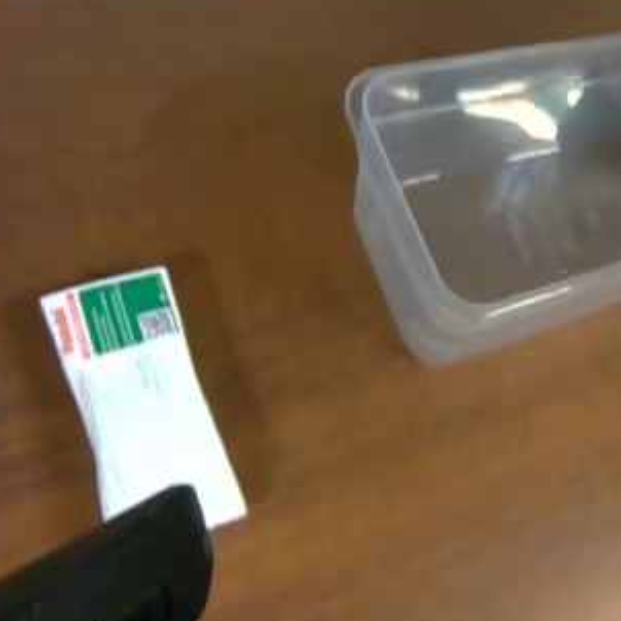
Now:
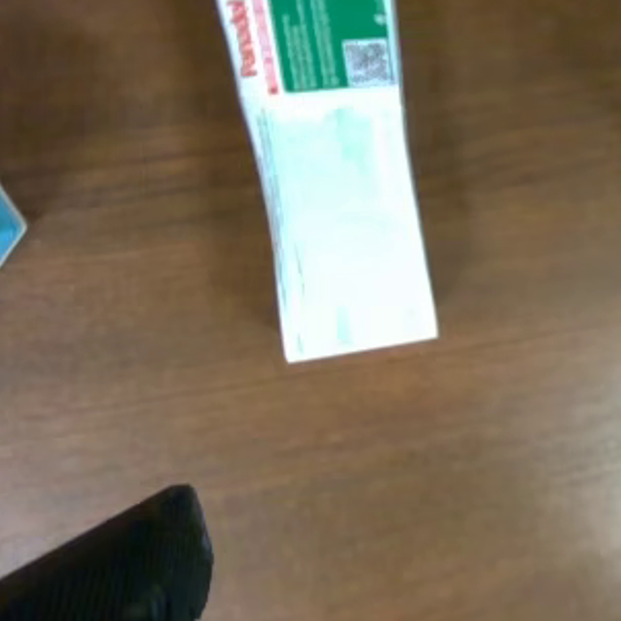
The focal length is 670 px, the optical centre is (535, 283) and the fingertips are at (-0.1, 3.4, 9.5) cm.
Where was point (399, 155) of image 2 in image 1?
[189, 377]
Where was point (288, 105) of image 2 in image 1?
[100, 363]
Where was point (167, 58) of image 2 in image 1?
[11, 373]
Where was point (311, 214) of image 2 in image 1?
[125, 434]
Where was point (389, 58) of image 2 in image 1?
[173, 318]
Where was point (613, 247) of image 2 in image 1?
[394, 421]
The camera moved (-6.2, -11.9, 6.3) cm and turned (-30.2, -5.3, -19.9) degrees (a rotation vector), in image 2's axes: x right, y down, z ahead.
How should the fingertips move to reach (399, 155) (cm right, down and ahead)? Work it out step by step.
In image 1: (189, 377)
Lens distortion: small
Without the rotation = (189, 377) rotated by (30.2, 5.3, 19.9) degrees = (282, -107)
Shift in y = -107 − 155 = -262 px
Pixels from centre = -107 − 283 = -390 px
Depth = (focal length × move down − pixels from centre × move ahead) ÷ shift = (670 × (-11.9) − (-390) × 6.3) ÷ (-262) = (-7973 − (-2457)) ÷ (-262) = -5516 ÷ (-262) = 21.1 cm
Right of the camera = (x − centre x) × depth ÷ focal length = (399 − 535) × 21.1 ÷ 670 = -4.3 cm
Down from the camera = (y − centre y) × depth ÷ focal length = (155 − 283) × 21.1 ÷ 670 = -4.0 cm
Offset = (right, down, depth) − fingertips = (-4.3, -4.0, 21.1) − (-0.1, 3.4, 9.5) = (-4.2, -7.4, 11.6) cm
Would closing now pinch that exact spot? no
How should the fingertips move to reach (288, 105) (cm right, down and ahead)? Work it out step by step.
In image 1: (100, 363)
Lens distortion: small
Without the rotation = (100, 363) rotated by (30.2, 5.3, 19.9) degrees = (193, -158)
Shift in y = -158 − 105 = -263 px
Pixels from centre = -158 − 283 = -441 px
Depth = (focal length × move down − pixels from centre × move ahead) ÷ shift = (670 × (-11.9) − (-441) × 6.3) ÷ (-263) = (-7973 − (-2778.3)) ÷ (-263) = -5194.7 ÷ (-263) = 19.8 cm
Right of the camera = (x − centre x) × depth ÷ focal length = (288 − 535) × 19.8 ÷ 670 = -7.3 cm
Down from the camera = (y − centre y) × depth ÷ focal length = (105 − 283) × 19.8 ÷ 670 = -5.3 cm
Offset = (right, down, depth) − fingertips = (-7.3, -5.3, 19.8) − (-0.1, 3.4, 9.5) = (-7.2, -8.7, 10.3) cm
Would closing now pinch that exact spot? no
